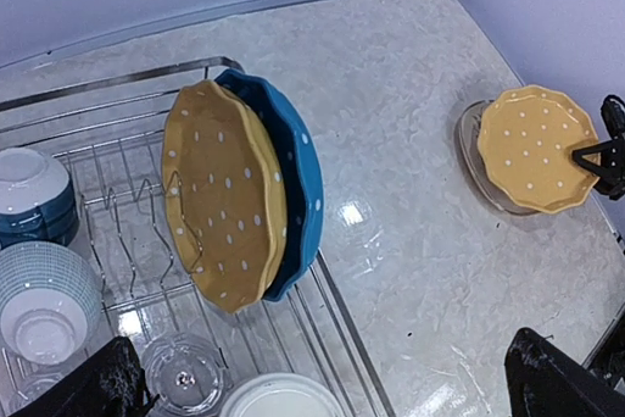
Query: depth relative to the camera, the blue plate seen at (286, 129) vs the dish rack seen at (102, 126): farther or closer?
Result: Closer
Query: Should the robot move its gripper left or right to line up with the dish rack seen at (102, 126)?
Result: Left
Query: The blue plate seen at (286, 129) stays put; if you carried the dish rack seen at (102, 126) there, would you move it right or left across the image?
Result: Right
